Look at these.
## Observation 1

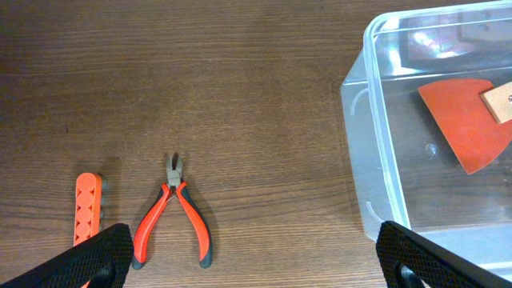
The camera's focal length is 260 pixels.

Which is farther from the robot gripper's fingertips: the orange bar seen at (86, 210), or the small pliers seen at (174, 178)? The orange bar
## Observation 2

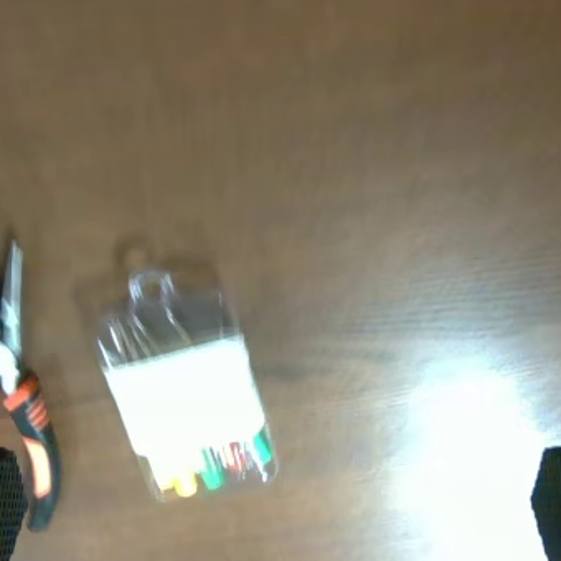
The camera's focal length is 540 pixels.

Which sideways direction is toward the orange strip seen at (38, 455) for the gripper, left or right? Left
